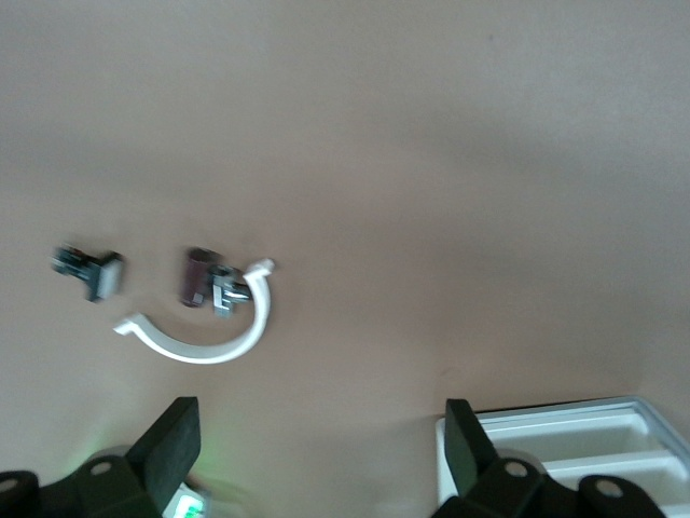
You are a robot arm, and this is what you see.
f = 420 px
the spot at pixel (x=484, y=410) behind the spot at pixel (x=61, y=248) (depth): 13 cm
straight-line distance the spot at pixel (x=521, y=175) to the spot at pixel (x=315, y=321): 28 cm
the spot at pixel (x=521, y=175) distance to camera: 43 cm
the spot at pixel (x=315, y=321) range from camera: 50 cm
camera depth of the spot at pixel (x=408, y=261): 47 cm
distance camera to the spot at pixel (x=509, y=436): 56 cm
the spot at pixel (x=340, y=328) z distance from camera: 51 cm
